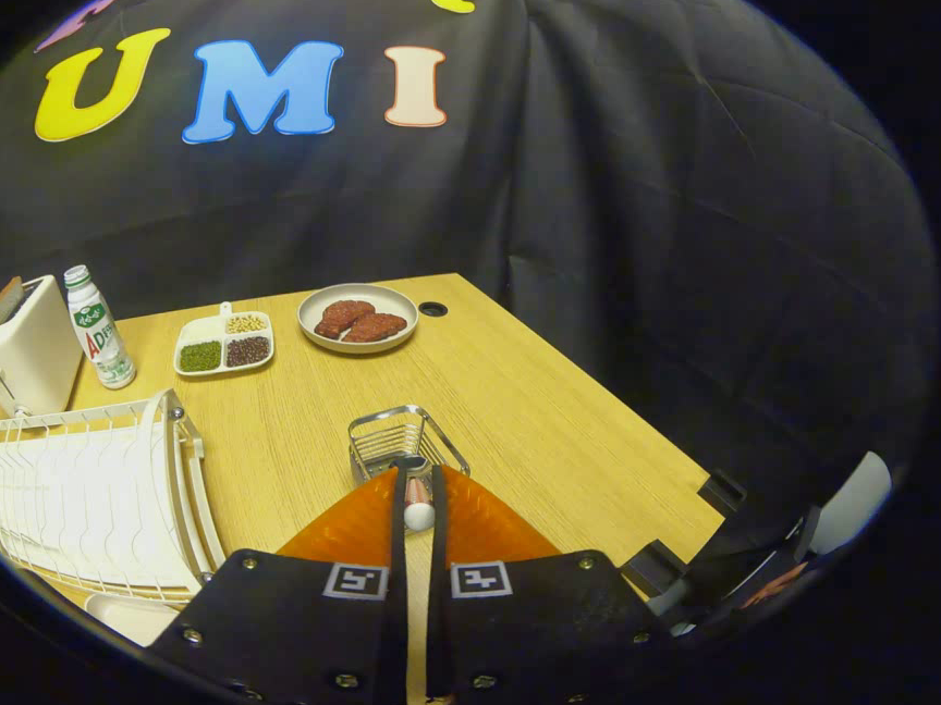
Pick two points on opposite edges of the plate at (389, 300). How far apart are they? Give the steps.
True size ~ 20.2 cm
Edges: (298, 318), (417, 318)
Apparent size = 417 - 298 = 119 px
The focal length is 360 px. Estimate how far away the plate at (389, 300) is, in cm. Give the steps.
Distance = focal length * true size / apparent size = 360 * 20.2 / 119 = 61.1 cm
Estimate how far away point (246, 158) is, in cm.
60.5
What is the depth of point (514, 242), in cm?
102.2
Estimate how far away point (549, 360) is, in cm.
53.3
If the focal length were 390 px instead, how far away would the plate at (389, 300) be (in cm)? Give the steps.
Distance = focal length * true size / apparent size = 390 * 20.2 / 119 = 66.2 cm
